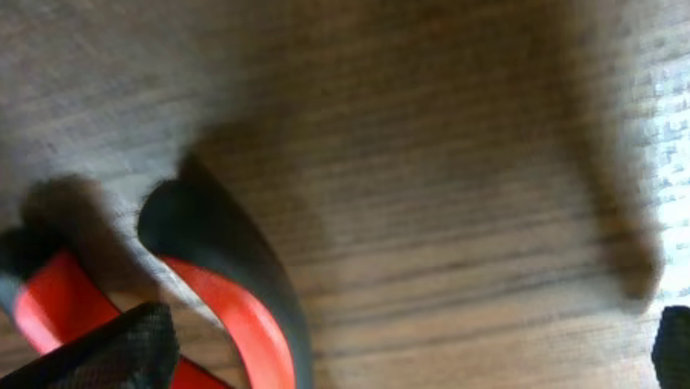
the red pliers left-right offset = 4 cm left
distance from camera to the red pliers = 8 cm
